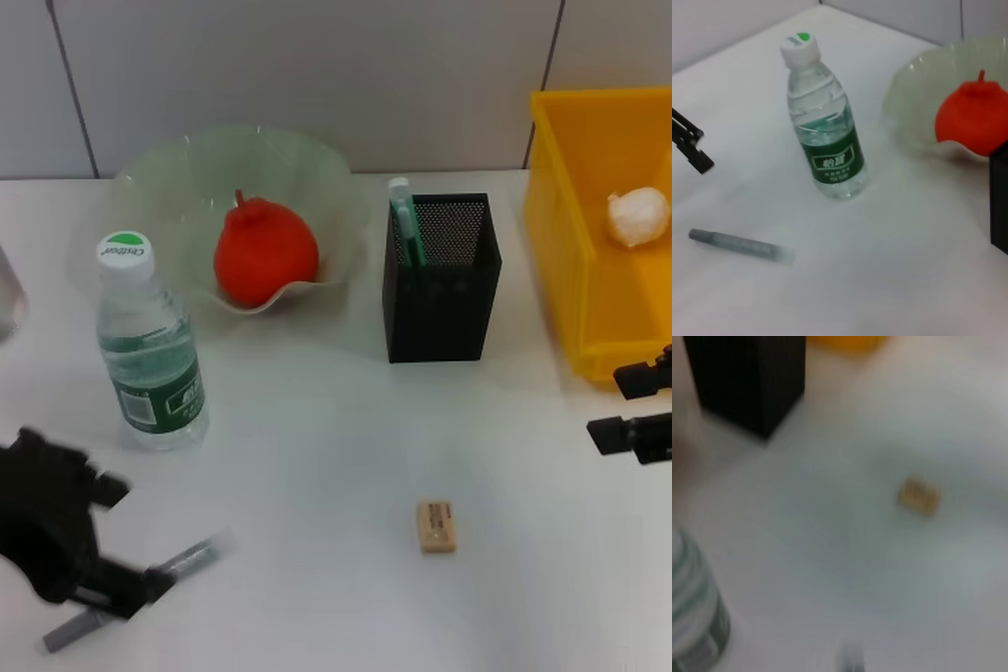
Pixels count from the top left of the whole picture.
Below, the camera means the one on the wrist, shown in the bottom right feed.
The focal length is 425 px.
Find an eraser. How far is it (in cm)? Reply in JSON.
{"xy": [919, 495], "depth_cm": 36.1}
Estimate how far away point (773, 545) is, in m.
0.329
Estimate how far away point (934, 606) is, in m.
0.314
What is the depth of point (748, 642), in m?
0.292
